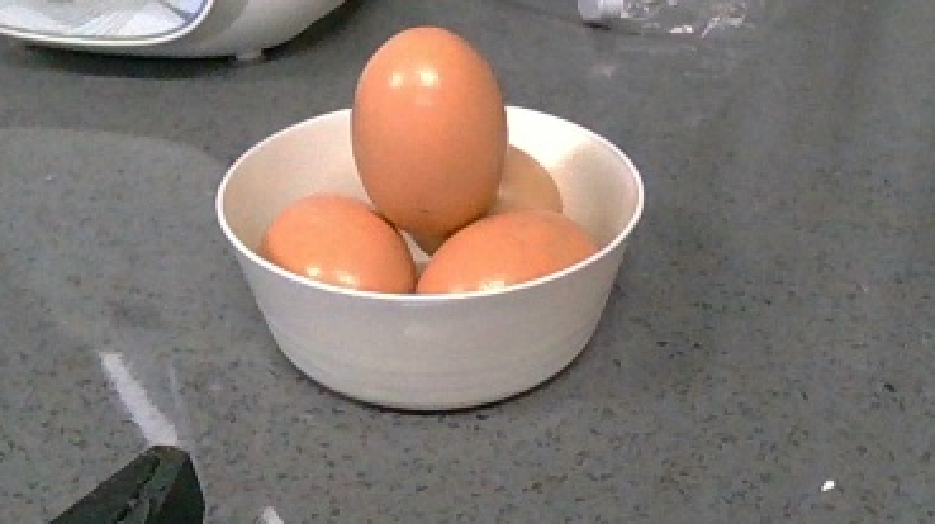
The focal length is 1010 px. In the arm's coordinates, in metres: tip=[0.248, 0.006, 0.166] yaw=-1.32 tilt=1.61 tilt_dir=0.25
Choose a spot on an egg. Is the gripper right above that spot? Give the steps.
Egg: at (432, 132)
Going straight down, the gripper lands: below the picture
Error right in the picture ≈ -0.031 m
Error up in the picture ≈ 0.171 m
Picture right, in the arm's axes = (cos(yaw), sin(yaw)) = (cos(-1.32), sin(-1.32)) = (0.248, -0.969)
Picture up, in the arm's axes = (-sin(yaw), cos(yaw)) = (0.969, 0.248)
Move = error right × picture right + error up × picture up = -0.031 × (0.248, -0.969) + 0.171 × (0.969, 0.248) = (0.158, 0.072) m
Goal = tip + move = (0.248, 0.006) + (0.158, 0.072) = (0.406, 0.078) m
Length of the move = √(0.158² + 0.072²) = 0.174 m
Lined up (within 0.02 m)? 0.174 ≥ 0.02, so no
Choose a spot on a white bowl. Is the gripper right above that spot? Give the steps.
White bowl: at (437, 353)
Going straight down, the gripper lands: below the picture
Error right in the picture ≈ -0.029 m
Error up in the picture ≈ 0.134 m
Picture right, in the arm's axes = (cos(yaw), sin(yaw)) = (cos(-1.32), sin(-1.32)) = (0.248, -0.969)
Picture up, in the arm's axes = (-sin(yaw), cos(yaw)) = (0.969, 0.248)
Move = error right × picture right + error up × picture up = -0.029 × (0.248, -0.969) + 0.134 × (0.969, 0.248) = (0.123, 0.061) m
Goal = tip + move = (0.248, 0.006) + (0.123, 0.061) = (0.371, 0.067) m
Length of the move = √(0.123² + 0.061²) = 0.137 m
Lined up (within 0.02 m)? 0.137 ≥ 0.02, so no
